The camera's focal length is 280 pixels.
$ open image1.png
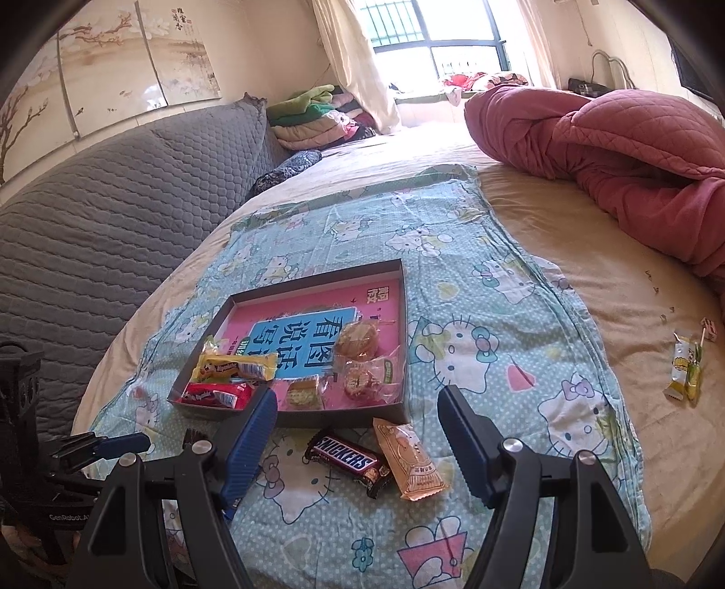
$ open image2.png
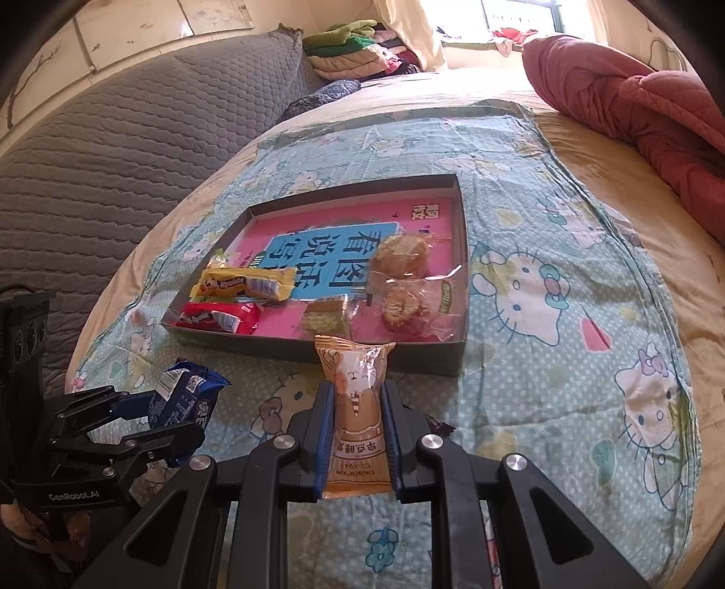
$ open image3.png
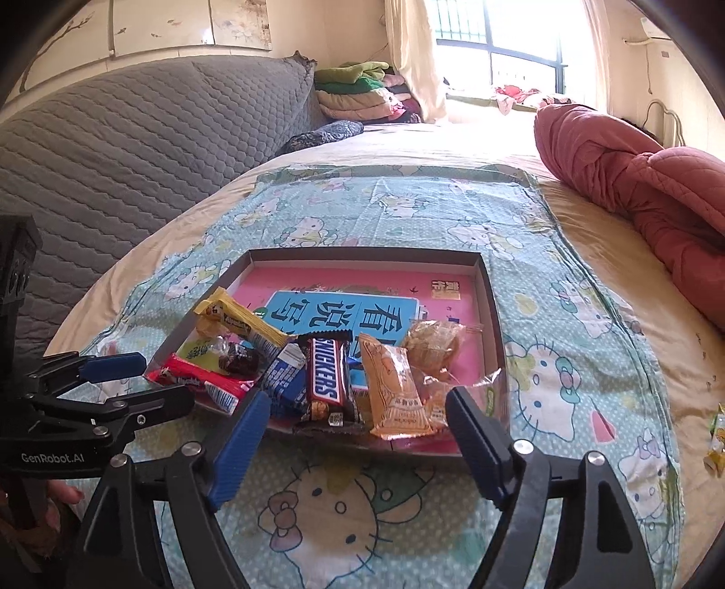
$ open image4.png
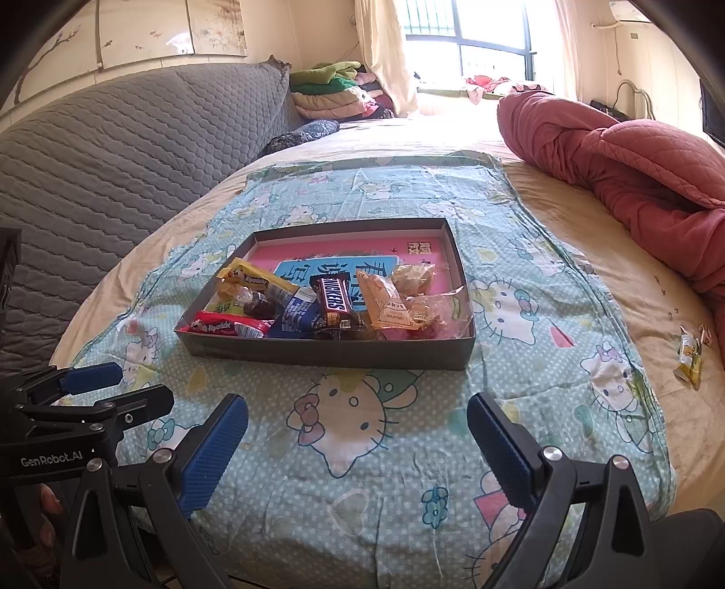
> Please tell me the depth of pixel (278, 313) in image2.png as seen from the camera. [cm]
25.1 cm.
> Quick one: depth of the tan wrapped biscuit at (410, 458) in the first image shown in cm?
18.4 cm.
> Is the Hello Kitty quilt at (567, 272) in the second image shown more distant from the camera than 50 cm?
No.
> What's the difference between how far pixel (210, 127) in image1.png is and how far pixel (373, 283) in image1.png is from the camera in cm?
59.9 cm.
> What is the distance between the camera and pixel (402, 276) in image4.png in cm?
27.6 cm.
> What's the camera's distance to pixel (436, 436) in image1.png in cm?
21.1 cm.
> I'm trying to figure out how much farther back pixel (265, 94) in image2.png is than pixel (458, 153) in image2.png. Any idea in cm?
54.0 cm.
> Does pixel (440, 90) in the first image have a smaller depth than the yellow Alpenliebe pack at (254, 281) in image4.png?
No.
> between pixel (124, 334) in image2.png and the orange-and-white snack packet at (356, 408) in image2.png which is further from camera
Pixel (124, 334) in image2.png.
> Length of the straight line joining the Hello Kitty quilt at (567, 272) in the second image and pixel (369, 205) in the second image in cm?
24.2 cm.
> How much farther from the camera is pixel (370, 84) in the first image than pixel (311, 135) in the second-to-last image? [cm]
79.5 cm.
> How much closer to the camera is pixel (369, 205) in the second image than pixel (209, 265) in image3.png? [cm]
7.4 cm.
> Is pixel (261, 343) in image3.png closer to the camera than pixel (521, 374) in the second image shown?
No.
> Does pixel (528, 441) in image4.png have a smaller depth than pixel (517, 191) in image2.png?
Yes.
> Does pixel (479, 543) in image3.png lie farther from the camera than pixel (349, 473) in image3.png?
No.
